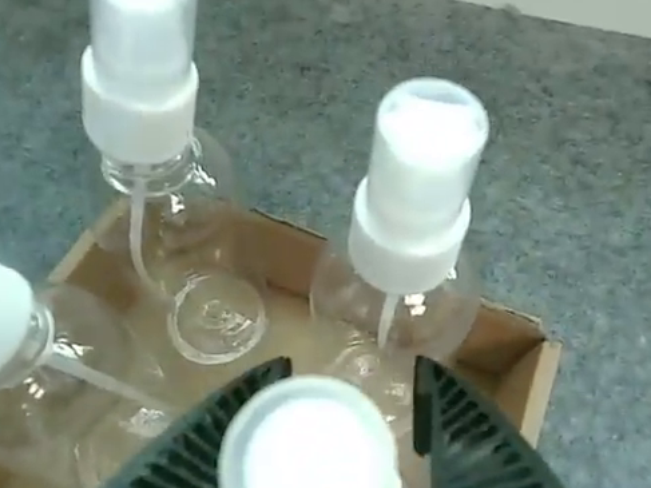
Quick one: depth of the point at (596, 396) (cm)? Return JSON. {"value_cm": 21.2}
Range to the point at (102, 40) (cm)? Return JSON. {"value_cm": 11.1}
please estimate depth for the point at (4, 161)
(in cm) Return JSON. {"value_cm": 26.7}
Find the distance between the point at (539, 147) and the camera. (in cm) Return JSON. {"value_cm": 27.1}
How far apart, point to point, are the point at (388, 183) and the point at (614, 423) (cm)? Return JSON. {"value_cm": 16.0}
Are the camera and the point at (82, 158) separated by more than 60 cm? Return JSON. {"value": false}
